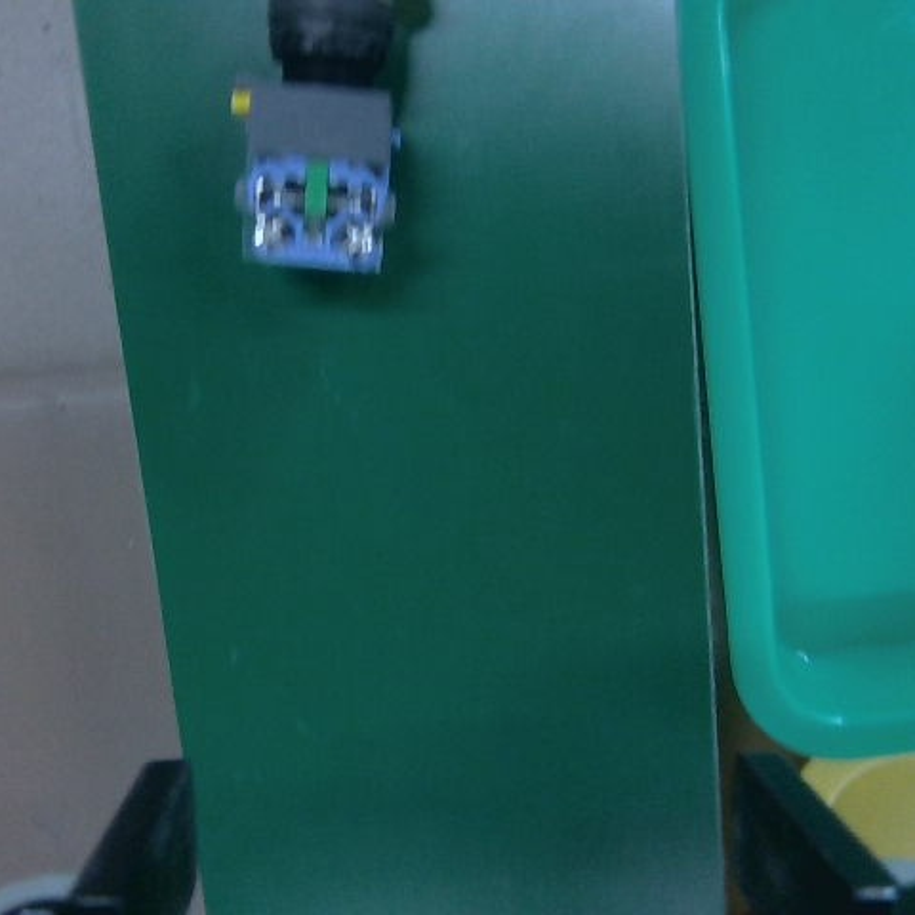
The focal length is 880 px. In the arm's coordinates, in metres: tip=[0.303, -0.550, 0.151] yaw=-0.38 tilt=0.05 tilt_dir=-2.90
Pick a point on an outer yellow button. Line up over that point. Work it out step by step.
Outer yellow button: pixel (243, 100)
Going straight down, the gripper lands at: (450, 638)
Gap right in the picture ≈ -0.048 m
Gap up in the picture ≈ 0.137 m
Picture right, in the arm's axes = (cos(yaw), sin(yaw)) = (cos(-0.38), sin(-0.38)) = (0.929, -0.371)
Picture up, in the arm's axes = (-sin(yaw), cos(yaw)) = (0.371, 0.929)
Move = gap right × picture right + gap up × picture up = -0.048 × (0.929, -0.371) + 0.137 × (0.371, 0.929) = (0.006, 0.145) m
Target = tip + move = (0.303, -0.550) + (0.006, 0.145) = (0.309, -0.405) m
Distance to move = √(0.006² + 0.145²) = 0.145 m
Lined up already (within 0.02 m)? 0.145 ≥ 0.02, so no
